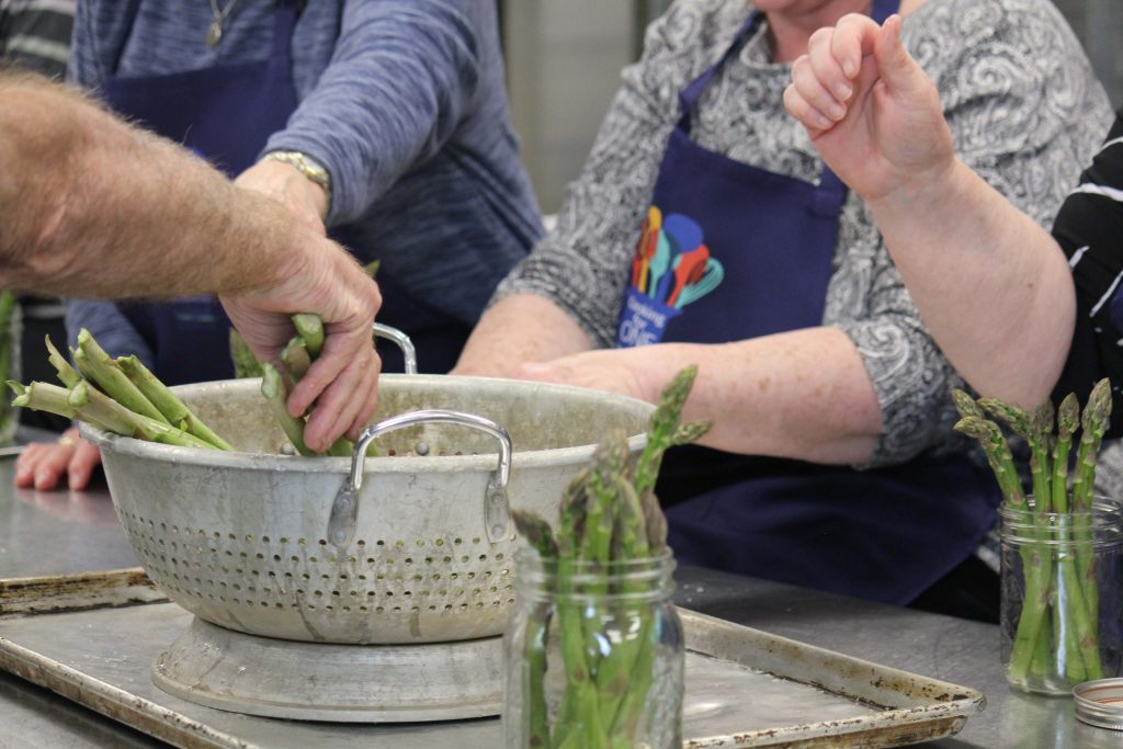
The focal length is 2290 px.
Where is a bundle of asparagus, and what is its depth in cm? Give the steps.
Pixel: (1048, 528)
Edge pixels: (1038, 407), (1067, 681)
Apparent size = √((1067 − 1038)² + (681 − 407)²) = 276 px
Real size ≈ 18.5 cm
Distance = focal length × real size / apparent size = 2290 × 18.5 / 276 = 153.5 cm
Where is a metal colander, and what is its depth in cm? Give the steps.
Pixel: (388, 519)
Edge pixels: (133, 546), (641, 447)
Apparent size = √((641 − 133)² + (546 − 447)²) = 518 px
Real size ≈ 32.7 cm
Distance = focal length × real size / apparent size = 2290 × 32.7 / 518 = 144.6 cm
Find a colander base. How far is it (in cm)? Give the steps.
Pixel: (333, 679)
Edge pixels: (151, 668), (502, 685)
Apparent size = √((502 − 151)² + (685 − 668)²) = 351 px
Real size ≈ 22.7 cm
Distance = focal length × real size / apparent size = 2290 × 22.7 / 351 = 148.1 cm
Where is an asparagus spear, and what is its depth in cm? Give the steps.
Pixel: (1084, 502)
Edge pixels: (1090, 674), (1100, 381)
Apparent size = √((1100 − 1090)² + (674 − 381)²) = 293 px
Real size ≈ 20.0 cm
Distance = focal length × real size / apparent size = 2290 × 20.0 / 293 = 156.3 cm
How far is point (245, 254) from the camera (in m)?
1.450
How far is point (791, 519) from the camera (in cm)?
208.6
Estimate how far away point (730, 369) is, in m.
1.988
